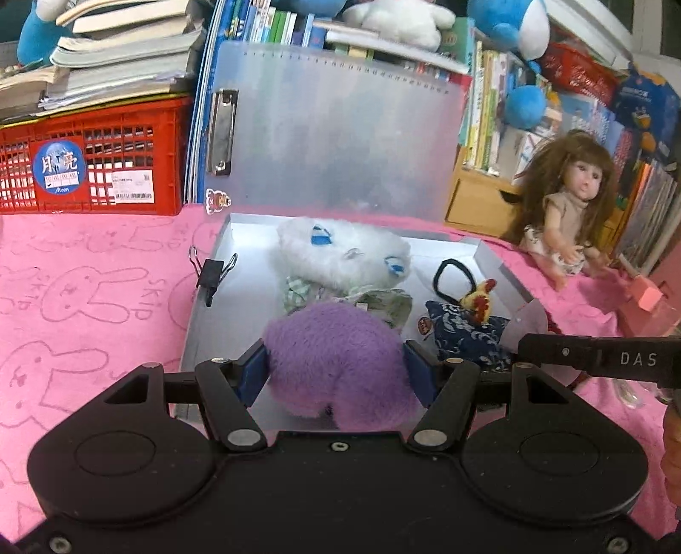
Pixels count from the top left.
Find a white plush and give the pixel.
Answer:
(344, 253)
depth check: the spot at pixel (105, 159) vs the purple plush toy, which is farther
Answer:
Of the pair the spot at pixel (105, 159) and the purple plush toy, the one farther out is the spot at pixel (105, 159).
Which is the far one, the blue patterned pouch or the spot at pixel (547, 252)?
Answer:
Comparing the blue patterned pouch with the spot at pixel (547, 252), the object at greater depth is the spot at pixel (547, 252).
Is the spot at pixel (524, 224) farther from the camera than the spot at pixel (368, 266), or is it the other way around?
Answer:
Of the pair the spot at pixel (524, 224) and the spot at pixel (368, 266), the one farther out is the spot at pixel (524, 224).
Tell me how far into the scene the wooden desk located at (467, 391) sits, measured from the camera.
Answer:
I don't see any wooden desk in this image.
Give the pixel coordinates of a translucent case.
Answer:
(333, 135)
